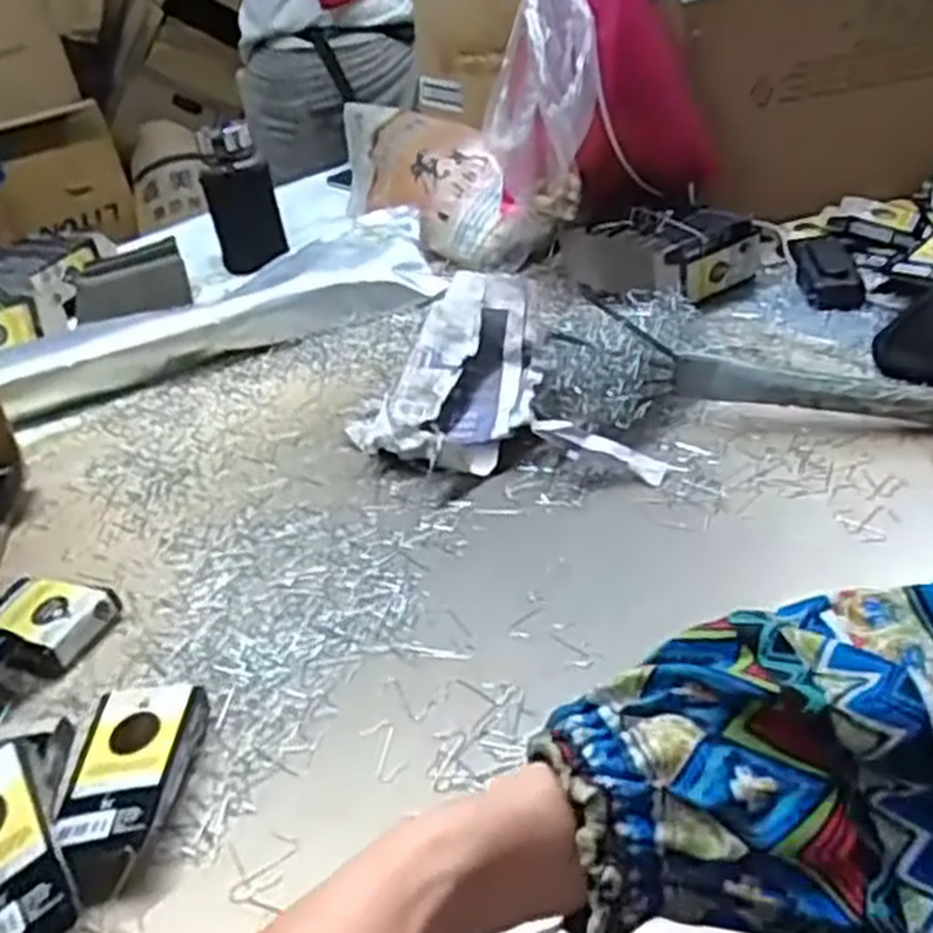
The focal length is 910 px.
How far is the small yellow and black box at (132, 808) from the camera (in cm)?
45.5
